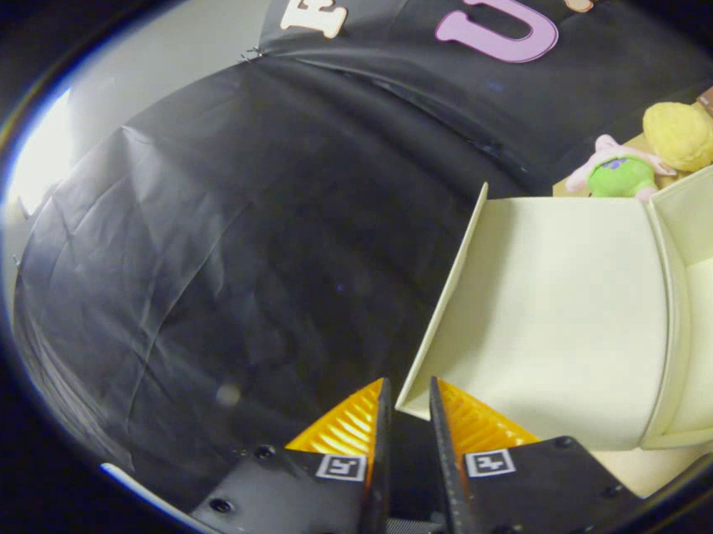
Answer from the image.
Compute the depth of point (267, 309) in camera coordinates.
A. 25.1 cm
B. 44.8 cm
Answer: B
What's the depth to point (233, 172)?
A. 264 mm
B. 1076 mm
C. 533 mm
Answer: C
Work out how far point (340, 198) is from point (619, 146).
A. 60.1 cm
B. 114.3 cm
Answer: A
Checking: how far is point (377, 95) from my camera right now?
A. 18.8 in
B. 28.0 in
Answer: B
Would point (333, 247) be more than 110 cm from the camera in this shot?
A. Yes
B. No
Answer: B
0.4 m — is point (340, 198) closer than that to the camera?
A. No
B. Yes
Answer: A
